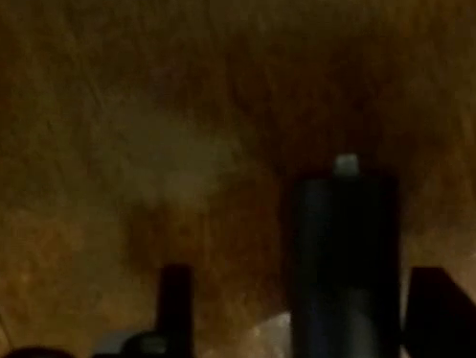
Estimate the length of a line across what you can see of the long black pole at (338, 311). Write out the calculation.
Physical size: about 2.5 cm
Edges: (290, 311), (400, 311)
Size in the image = 400 - 290 = 110 px
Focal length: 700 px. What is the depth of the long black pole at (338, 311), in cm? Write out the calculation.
Distance = focal length * physical size / size in the image = 700 * 2.5 / 110 = 15.9 cm
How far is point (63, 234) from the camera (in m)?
0.190
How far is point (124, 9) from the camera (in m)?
0.177
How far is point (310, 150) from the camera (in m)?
0.180
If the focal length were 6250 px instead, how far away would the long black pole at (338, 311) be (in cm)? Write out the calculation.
Distance = focal length * physical size / size in the image = 6250 * 2.5 / 110 = 142.0 cm
